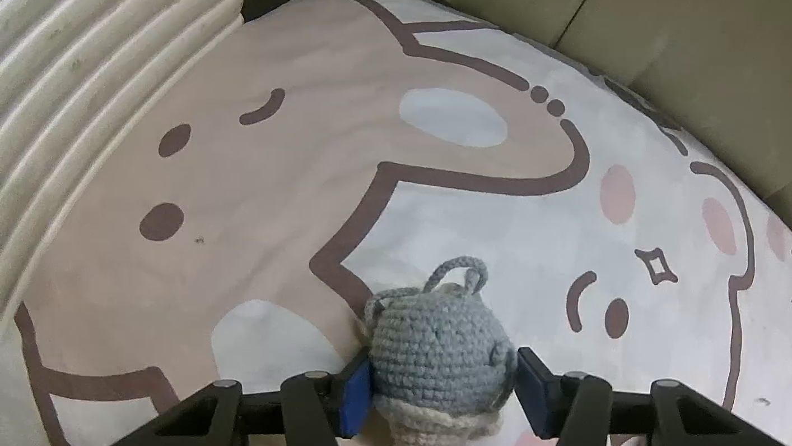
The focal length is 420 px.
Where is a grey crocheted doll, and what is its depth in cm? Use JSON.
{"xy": [443, 360], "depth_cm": 12.4}
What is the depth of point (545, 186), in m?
0.235
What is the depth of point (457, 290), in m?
0.148
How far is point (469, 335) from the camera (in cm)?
12.8
